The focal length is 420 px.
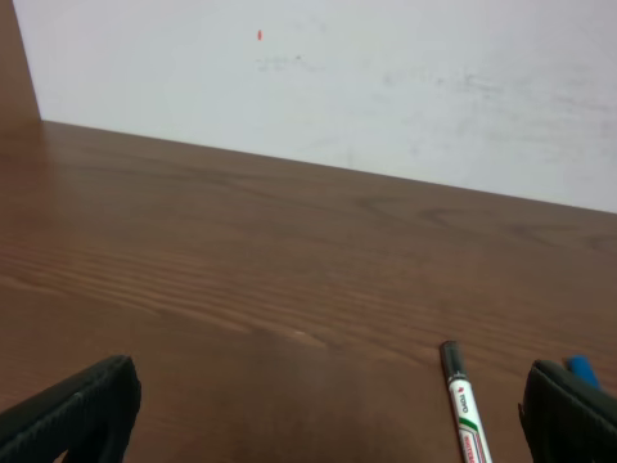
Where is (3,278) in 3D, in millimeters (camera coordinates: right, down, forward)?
(-263, 40, 370)

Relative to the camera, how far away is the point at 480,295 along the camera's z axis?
1.294 feet

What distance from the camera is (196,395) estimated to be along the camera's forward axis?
0.281m

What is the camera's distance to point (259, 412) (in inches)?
10.75

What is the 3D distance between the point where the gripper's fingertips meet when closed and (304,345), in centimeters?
23.7

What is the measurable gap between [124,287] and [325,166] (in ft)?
1.182

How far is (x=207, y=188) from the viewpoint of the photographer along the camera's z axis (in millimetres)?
546

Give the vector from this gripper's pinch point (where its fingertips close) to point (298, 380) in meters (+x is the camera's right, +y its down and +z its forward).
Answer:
(-0.010, 0.072, 0.202)

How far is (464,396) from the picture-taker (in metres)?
0.274

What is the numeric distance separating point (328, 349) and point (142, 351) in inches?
5.43

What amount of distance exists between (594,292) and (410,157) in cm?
29.5

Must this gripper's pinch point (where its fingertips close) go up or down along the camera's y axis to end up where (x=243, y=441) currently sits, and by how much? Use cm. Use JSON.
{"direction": "down", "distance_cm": 9.4}

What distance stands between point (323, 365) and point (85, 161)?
0.471m

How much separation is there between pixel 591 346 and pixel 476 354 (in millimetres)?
109

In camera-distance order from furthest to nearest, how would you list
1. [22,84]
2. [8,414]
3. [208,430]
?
[22,84]
[208,430]
[8,414]

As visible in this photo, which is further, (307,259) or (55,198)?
(55,198)

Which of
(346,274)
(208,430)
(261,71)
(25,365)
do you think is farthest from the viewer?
(261,71)

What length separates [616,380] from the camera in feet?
1.034

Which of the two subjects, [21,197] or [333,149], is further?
[333,149]

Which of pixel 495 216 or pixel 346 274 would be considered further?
pixel 495 216

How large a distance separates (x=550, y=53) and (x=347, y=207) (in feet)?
1.033

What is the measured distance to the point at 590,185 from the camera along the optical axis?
563 millimetres

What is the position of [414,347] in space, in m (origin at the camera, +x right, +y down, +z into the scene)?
(0.085, 0.093, 0.331)

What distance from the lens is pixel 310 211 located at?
1.689ft

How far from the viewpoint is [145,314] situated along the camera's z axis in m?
0.343

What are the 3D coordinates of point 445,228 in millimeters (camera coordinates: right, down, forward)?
(167, -4, 501)

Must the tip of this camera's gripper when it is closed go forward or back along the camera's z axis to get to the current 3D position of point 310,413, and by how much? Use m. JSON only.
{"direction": "forward", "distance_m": 0.179}
